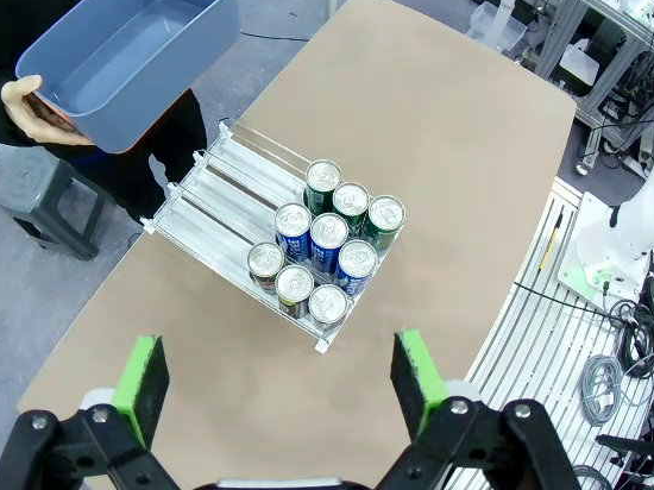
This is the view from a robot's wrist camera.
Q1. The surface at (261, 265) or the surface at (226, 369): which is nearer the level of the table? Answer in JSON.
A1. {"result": "surface at (226, 369)"}

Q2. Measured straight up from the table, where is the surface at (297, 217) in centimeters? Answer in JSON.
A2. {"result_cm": 13.8}

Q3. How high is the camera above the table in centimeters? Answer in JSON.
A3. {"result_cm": 68.5}

